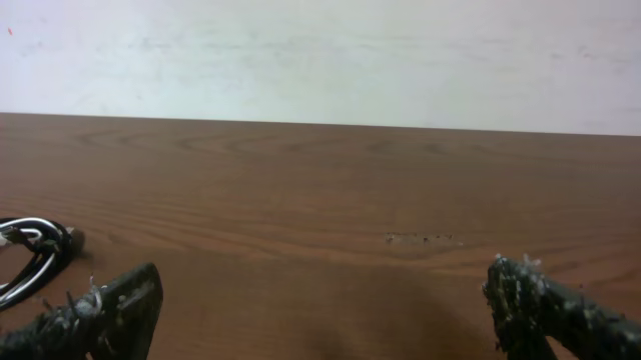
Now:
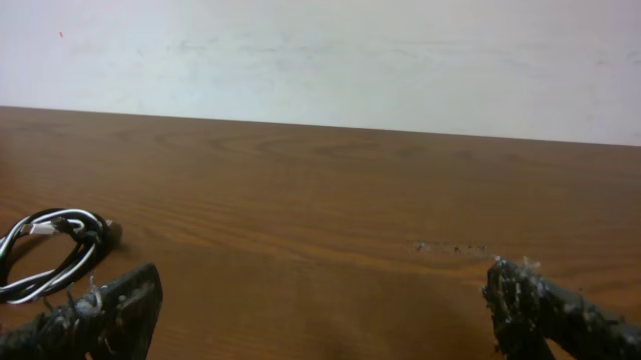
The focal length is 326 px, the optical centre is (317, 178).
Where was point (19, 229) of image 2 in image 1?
out of view
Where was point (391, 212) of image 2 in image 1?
[361, 207]
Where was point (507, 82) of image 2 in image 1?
[470, 76]
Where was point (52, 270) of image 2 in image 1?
[7, 283]
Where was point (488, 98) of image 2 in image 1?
[453, 92]
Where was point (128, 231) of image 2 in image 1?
[91, 238]
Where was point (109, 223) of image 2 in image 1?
[70, 231]
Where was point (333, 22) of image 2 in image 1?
[299, 19]
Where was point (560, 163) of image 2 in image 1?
[521, 153]
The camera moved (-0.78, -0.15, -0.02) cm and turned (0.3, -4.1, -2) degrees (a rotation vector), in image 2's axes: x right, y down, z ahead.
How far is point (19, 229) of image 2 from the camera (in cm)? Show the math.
Match in image 1: out of view, so can't triangulate
Depth by eye ≈ 34.2 cm
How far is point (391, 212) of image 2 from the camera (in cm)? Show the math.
Match in image 1: (361, 207)
Lens distortion: small
Without the rotation = (361, 207) rotated by (-0.3, 4.1, 2) degrees = (384, 211)
Parallax in x = 384 - 391 = -7 px, too small to triangulate
Depth by eye ≈ 38.8 cm
